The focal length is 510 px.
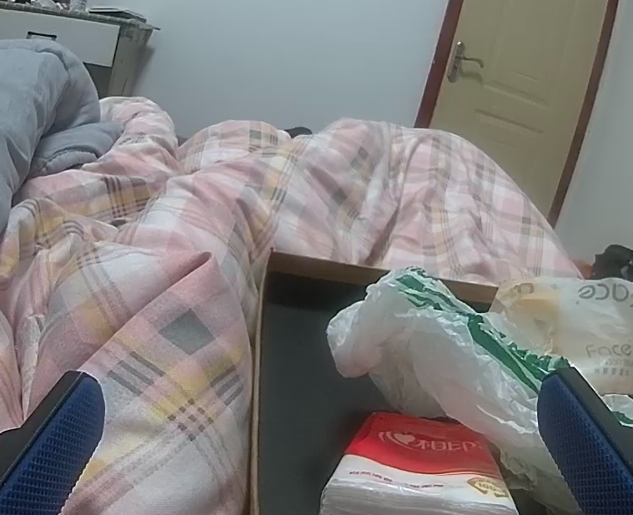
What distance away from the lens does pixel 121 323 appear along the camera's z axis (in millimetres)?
166

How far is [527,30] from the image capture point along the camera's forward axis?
2.078 metres

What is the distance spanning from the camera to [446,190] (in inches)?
26.43

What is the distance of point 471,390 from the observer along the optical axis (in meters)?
0.144

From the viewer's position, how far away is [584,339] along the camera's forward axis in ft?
0.955

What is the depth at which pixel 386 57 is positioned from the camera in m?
2.077

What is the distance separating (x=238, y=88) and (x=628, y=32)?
1.911 metres

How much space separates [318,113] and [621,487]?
2.170 m

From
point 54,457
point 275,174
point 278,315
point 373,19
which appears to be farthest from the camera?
point 373,19

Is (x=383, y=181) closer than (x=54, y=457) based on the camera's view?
No

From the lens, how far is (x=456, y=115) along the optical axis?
7.222ft

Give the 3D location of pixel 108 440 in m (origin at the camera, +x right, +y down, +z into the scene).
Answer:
(-0.058, 0.052, 0.130)

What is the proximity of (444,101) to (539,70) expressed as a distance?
518mm

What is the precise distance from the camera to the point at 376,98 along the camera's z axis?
2.144 meters

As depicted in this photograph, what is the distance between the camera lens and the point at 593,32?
6.915 ft

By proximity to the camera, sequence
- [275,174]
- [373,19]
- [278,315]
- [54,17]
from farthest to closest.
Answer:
[373,19], [54,17], [275,174], [278,315]

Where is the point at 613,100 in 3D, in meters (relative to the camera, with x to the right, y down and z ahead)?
(1.450, -0.740, 2.114)

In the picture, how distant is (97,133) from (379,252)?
30.5 centimetres

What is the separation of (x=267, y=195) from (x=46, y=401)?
31.3 cm

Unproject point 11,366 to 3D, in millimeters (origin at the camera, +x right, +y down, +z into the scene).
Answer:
(-117, 44, 169)

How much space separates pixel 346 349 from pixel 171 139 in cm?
39.9

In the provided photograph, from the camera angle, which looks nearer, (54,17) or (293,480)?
(293,480)

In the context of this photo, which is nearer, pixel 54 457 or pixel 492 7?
pixel 54 457
